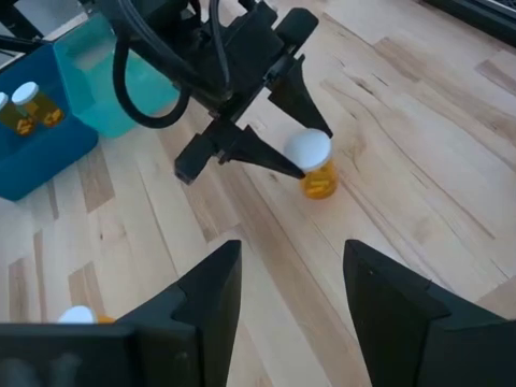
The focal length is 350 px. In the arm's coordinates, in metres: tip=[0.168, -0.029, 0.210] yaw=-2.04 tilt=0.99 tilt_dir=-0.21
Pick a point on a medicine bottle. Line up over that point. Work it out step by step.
Medicine bottle: pixel (318, 178)
Where the gripper would land: (368, 363)
Offset right in the picture ≈ -0.016 m
Offset up in the picture ≈ 0.159 m
Picture right, in the arm's axes = (cos(yaw), sin(yaw)) = (cos(-2.04), sin(-2.04)) = (-0.452, -0.892)
Picture up, in the arm's axes = (-sin(yaw), cos(yaw)) = (0.892, -0.452)
Move = offset right · picture right + offset up · picture up = -0.016 · (-0.452, -0.892) + 0.159 · (0.892, -0.452) = (0.149, -0.058) m
New position = tip + move = (0.168, -0.029) + (0.149, -0.058) = (0.317, -0.087) m
Distance to move = √(0.149² + (-0.058)²) = 0.160 m
Lined up to begin with (within 0.02 m)? 0.160 ≥ 0.02, so no
